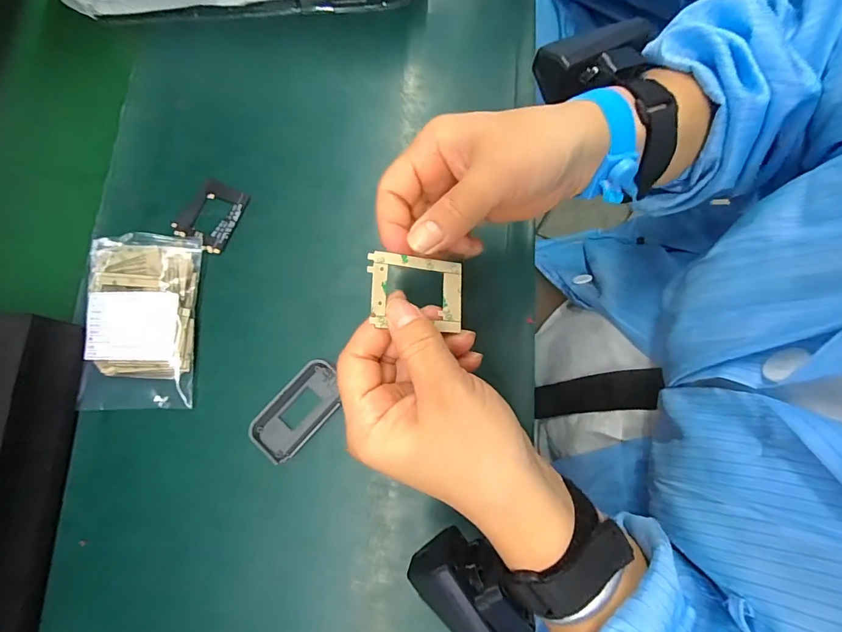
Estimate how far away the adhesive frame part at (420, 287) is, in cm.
22.8
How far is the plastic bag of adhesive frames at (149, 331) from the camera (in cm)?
32.2
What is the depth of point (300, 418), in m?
0.311
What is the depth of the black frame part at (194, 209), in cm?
35.0
